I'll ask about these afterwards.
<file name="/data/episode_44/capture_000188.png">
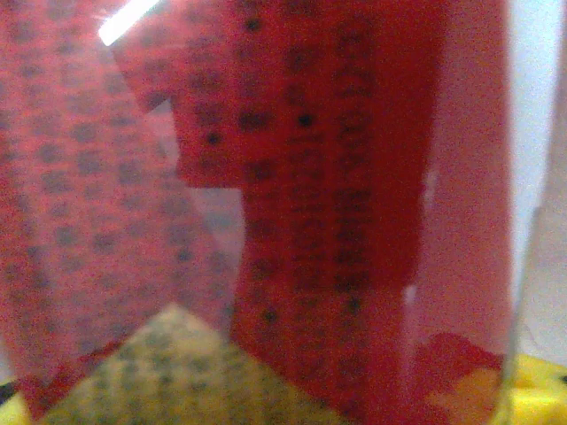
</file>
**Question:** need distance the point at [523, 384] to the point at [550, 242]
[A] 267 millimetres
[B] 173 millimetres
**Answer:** A

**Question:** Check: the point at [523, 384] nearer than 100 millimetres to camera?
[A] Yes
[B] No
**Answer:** A

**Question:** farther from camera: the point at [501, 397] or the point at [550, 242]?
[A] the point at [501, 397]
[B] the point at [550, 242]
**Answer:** B

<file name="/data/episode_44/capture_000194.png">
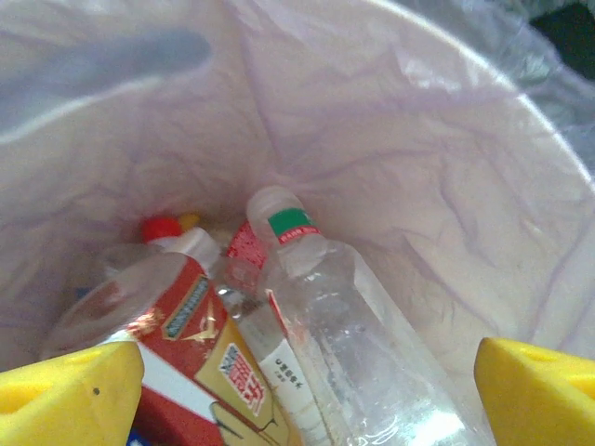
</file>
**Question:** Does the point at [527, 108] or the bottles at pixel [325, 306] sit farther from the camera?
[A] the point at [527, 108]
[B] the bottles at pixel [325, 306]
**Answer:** B

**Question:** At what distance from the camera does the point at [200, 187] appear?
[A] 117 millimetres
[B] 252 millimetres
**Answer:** B

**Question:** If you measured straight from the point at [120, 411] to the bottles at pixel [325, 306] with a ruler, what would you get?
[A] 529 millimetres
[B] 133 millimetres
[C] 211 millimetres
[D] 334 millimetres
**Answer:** B

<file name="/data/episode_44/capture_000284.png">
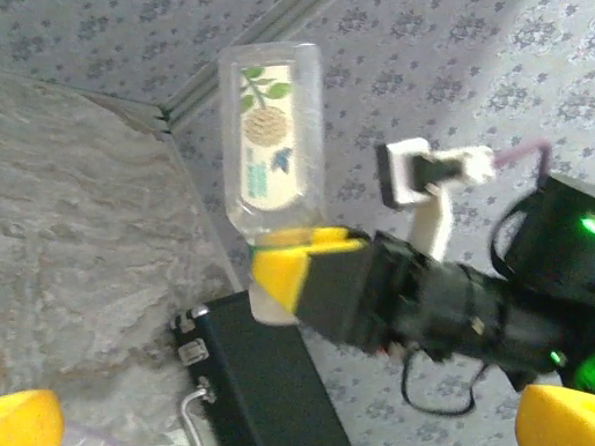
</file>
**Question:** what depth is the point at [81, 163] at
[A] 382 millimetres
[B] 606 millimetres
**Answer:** B

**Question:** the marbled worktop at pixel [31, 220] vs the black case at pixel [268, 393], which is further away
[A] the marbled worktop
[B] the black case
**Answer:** B

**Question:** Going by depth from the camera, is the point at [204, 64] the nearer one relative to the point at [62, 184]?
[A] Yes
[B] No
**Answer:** B

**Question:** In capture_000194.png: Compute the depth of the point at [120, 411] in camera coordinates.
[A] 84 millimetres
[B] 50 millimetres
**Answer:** A

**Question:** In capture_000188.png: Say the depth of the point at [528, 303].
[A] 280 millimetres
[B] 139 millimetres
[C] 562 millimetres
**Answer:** A

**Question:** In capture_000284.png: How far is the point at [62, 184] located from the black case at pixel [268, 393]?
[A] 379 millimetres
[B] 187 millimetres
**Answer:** A

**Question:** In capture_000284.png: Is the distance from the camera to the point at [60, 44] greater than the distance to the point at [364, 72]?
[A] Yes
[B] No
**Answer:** B

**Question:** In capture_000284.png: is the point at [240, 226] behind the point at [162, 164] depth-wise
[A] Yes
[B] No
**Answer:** B

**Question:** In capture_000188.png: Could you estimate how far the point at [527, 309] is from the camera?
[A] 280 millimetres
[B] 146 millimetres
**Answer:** A

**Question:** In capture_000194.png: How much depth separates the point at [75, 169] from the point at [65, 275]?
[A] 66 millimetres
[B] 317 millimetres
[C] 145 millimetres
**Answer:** A

